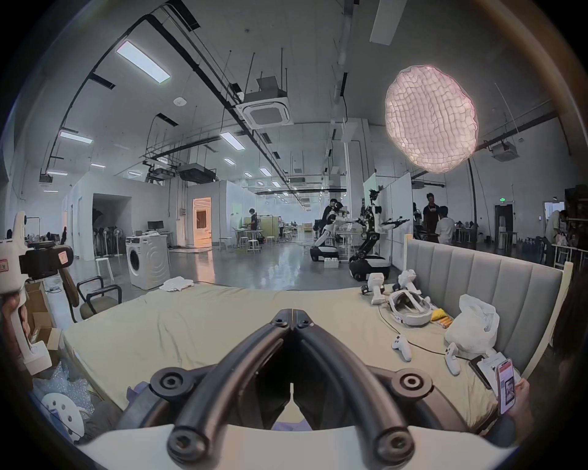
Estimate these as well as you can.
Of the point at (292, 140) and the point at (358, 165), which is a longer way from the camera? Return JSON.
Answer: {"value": "point at (292, 140)"}
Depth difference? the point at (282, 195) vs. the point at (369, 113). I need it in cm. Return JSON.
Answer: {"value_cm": 286}
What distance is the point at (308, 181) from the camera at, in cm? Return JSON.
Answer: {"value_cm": 825}
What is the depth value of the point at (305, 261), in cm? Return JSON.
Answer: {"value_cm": 454}
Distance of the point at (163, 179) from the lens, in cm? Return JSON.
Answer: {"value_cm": 638}
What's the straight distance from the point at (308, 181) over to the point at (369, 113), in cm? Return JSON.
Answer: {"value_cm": 428}
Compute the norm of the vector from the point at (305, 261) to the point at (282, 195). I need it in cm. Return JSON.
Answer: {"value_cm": 444}
